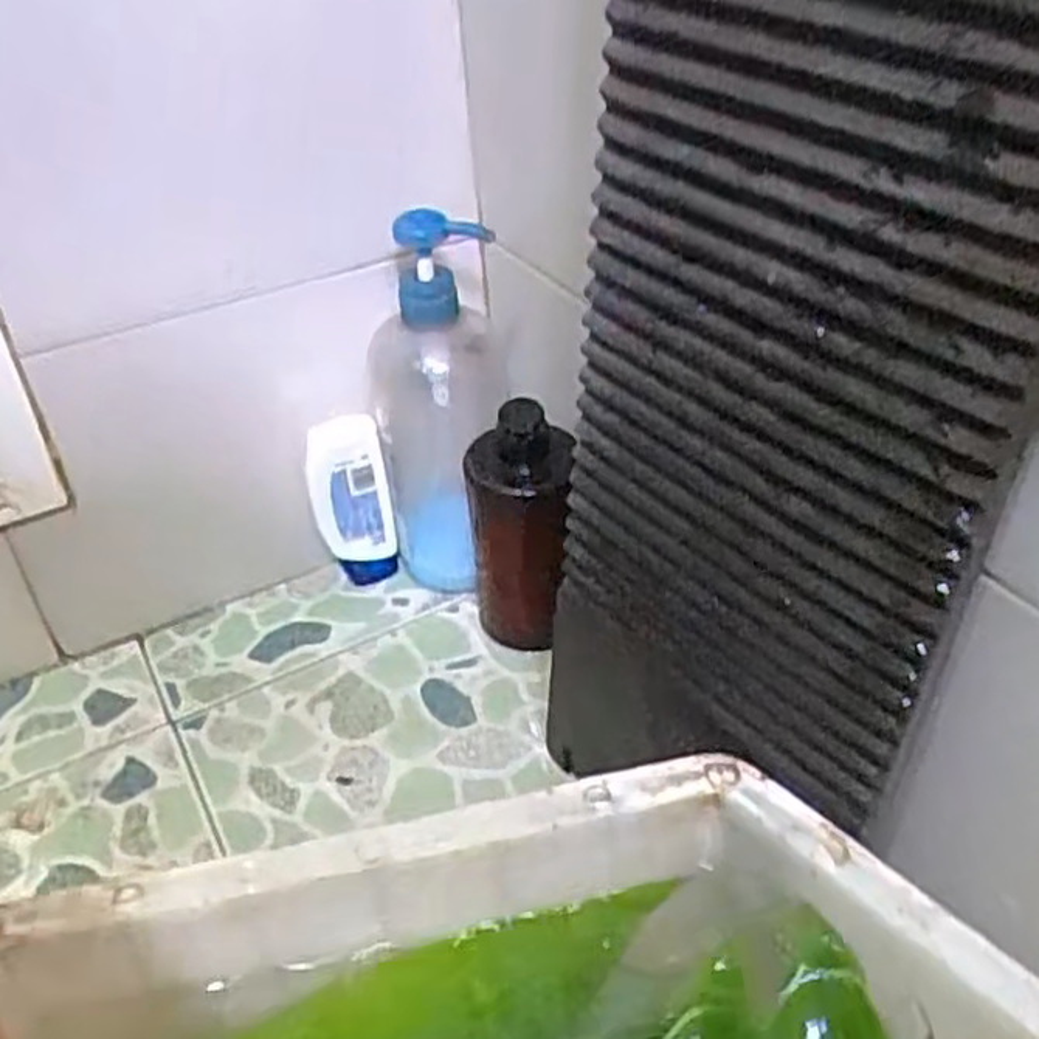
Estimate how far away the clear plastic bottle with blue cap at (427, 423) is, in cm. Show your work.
Edges: (422, 208), (454, 593)
Real size ≈ 24.3 cm
Apparent size = √((454 - 422)² + (593 - 208)²) = 386 px
Focal length ≈ 1050 px
Depth = focal length × real size / apparent size = 1050 × 24.3 / 386 = 66.1 cm
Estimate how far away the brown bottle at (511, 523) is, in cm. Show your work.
Edges: (523, 396), (503, 646)
Real size ≈ 15.4 cm
Apparent size = √((523 - 503)² + (646 - 396)²) = 251 px
Depth = focal length × real size / apparent size = 1050 × 15.4 / 251 = 64.4 cm
